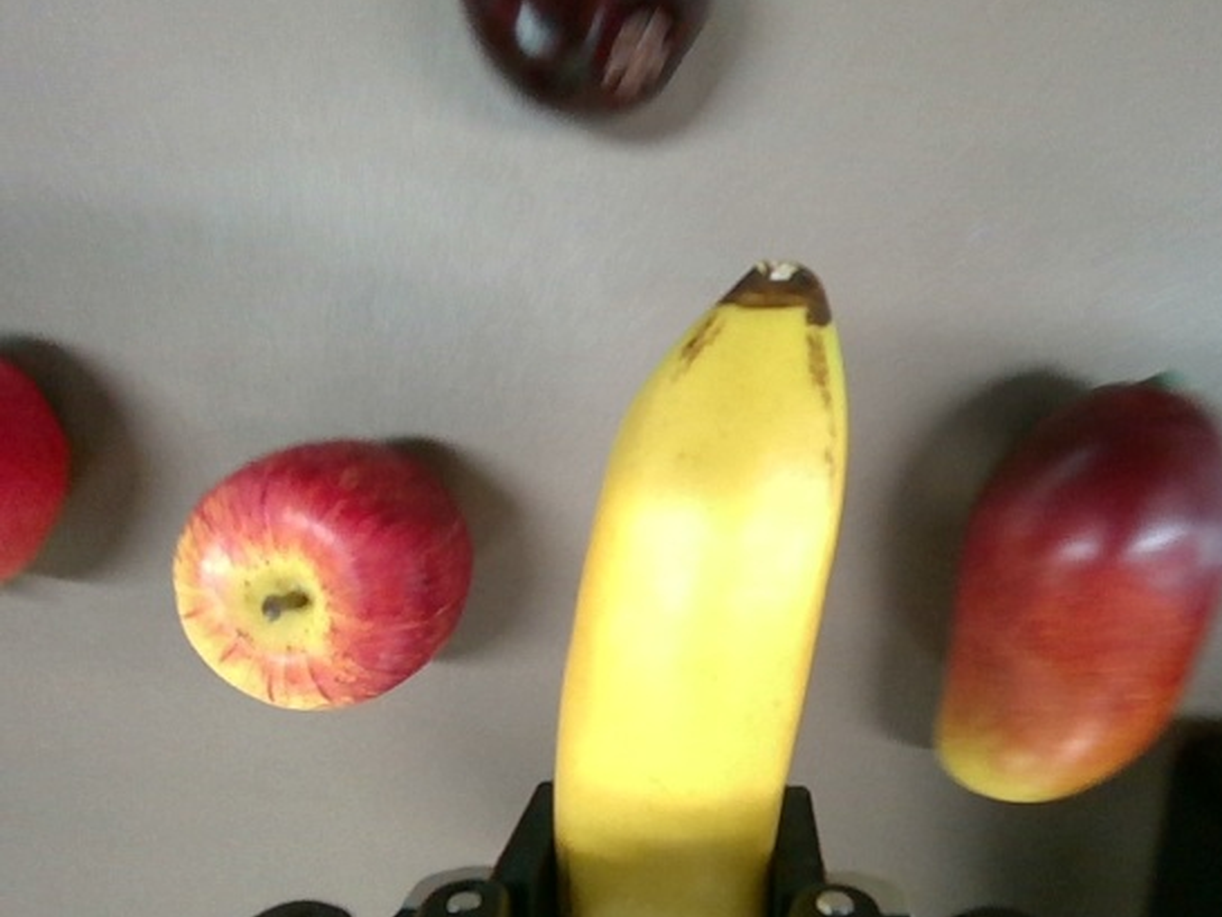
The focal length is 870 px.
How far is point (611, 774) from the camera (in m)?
0.13
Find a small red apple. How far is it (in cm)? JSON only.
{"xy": [32, 436], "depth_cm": 24.6}
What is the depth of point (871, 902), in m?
0.12
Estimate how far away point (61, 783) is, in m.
0.31
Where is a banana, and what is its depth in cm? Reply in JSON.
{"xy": [720, 503], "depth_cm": 11.7}
